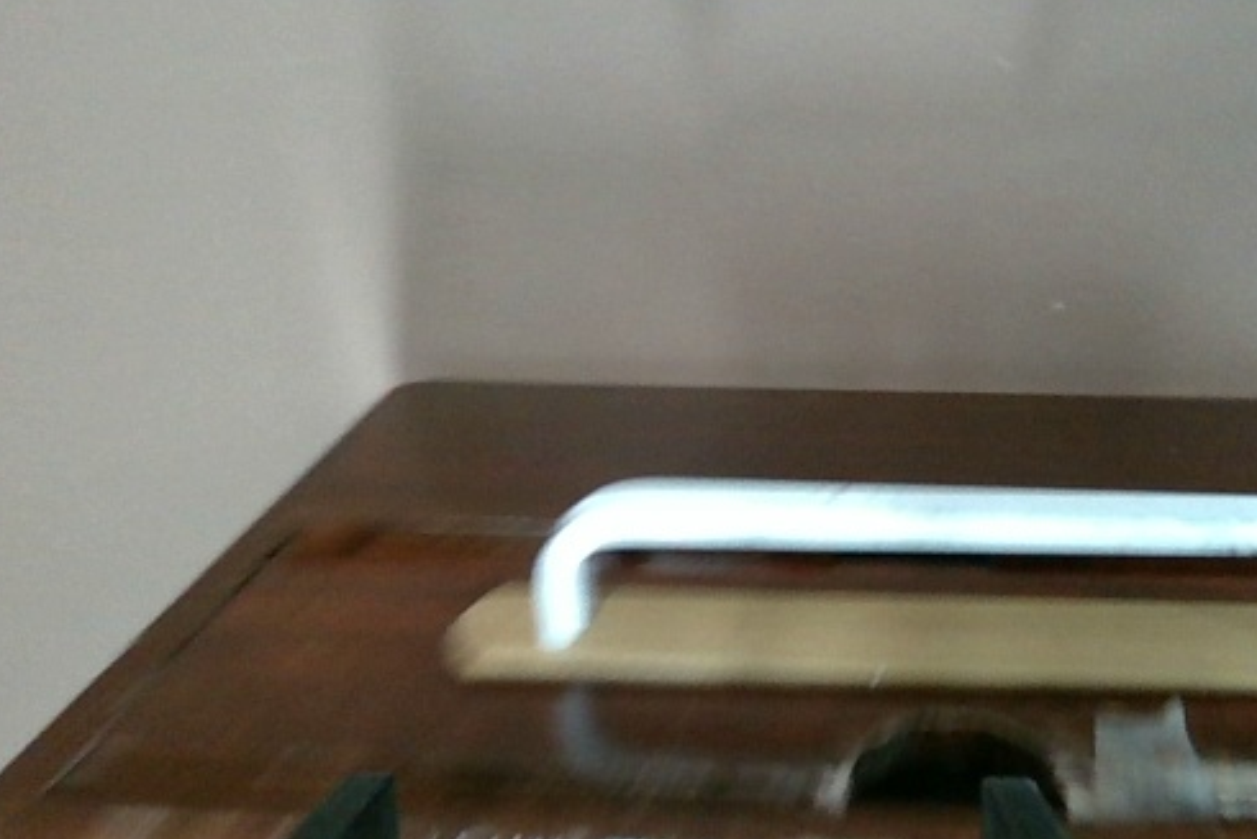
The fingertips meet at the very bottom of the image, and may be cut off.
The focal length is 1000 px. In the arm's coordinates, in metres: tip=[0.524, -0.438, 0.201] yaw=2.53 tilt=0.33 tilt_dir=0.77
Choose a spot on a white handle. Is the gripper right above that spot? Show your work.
White handle: pixel (645, 514)
Spot straight below the gripper: (691, 821)
Error right in the image ≈ -0.014 m
Error up in the image ≈ 0.032 m
Image right, in the arm's axes = (cos(yaw), sin(yaw)) = (cos(2.53), sin(2.53)) = (-0.819, 0.574)
Image up, in the arm's axes = (-sin(yaw), cos(yaw)) = (-0.574, -0.819)
Move = error right · image right + error up · image up = -0.014 · (-0.819, 0.574) + 0.032 · (-0.574, -0.819) = (-0.007, -0.034) m
Target = tip + move = (0.524, -0.438) + (-0.007, -0.034) = (0.517, -0.472) m
Distance to move = √((-0.007)² + (-0.034)²) = 0.035 m
Lined up (within 0.02 m)? 0.035 ≥ 0.02, so no
